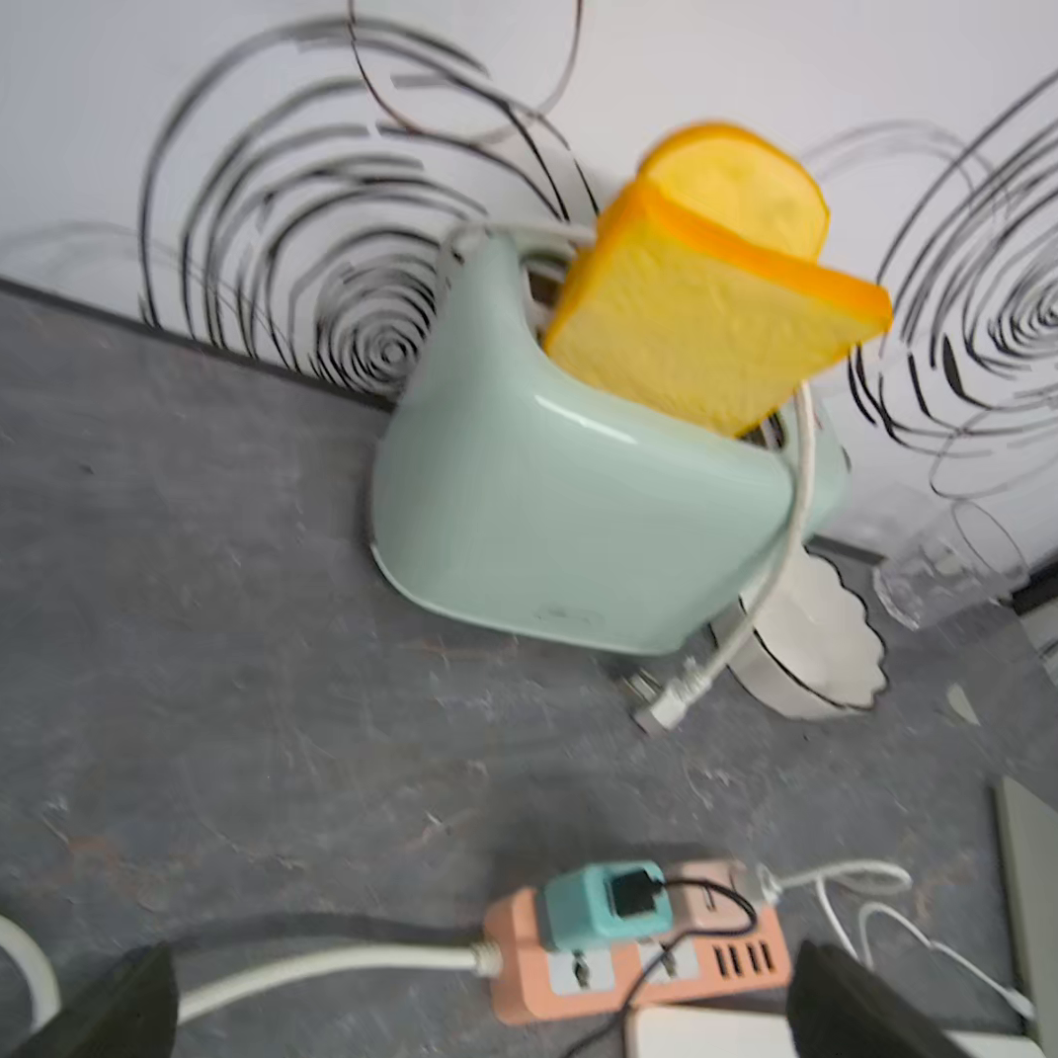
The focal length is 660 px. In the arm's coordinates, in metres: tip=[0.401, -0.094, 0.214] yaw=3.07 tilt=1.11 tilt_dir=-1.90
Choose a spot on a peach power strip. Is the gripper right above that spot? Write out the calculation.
Peach power strip: at (554, 985)
Going straight down, the gripper lands at: (222, 1028)
Offset right in the image: about 0.129 m
Offset up in the image: about 0.015 m
Image right, in the arm's axes = (cos(yaw), sin(yaw)) = (cos(3.07), sin(3.07)) = (-0.997, 0.072)
Image up, in the arm's axes = (-sin(yaw), cos(yaw)) = (-0.072, -0.997)
Move = offset right * image right + offset up * image up = 0.129 * (-0.997, 0.072) + 0.015 * (-0.072, -0.997) = (-0.130, -0.006) m
Target = tip + move = (0.401, -0.094) + (-0.130, -0.006) = (0.271, -0.100) m
Length of the move = sqrt((-0.130)^2 + (-0.006)^2) = 0.130 m
Lined up (within 0.02 m)? 0.130 >= 0.02, so no
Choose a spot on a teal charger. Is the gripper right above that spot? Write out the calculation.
Teal charger: at (600, 907)
Going straight down, the gripper lands at: (222, 1028)
Offset right in the image: about 0.123 m
Offset up in the image: about 0.037 m
Image right, in the arm's axes = (cos(yaw), sin(yaw)) = (cos(3.07), sin(3.07)) = (-0.997, 0.072)
Image up, in the arm's axes = (-sin(yaw), cos(yaw)) = (-0.072, -0.997)
Move = offset right * image right + offset up * image up = 0.123 * (-0.997, 0.072) + 0.037 * (-0.072, -0.997) = (-0.125, -0.028) m
Target = tip + move = (0.401, -0.094) + (-0.125, -0.028) = (0.276, -0.122) m
Length of the move = sqrt((-0.125)^2 + (-0.028)^2) = 0.128 m
Lined up (within 0.02 m)? 0.128 >= 0.02, so no
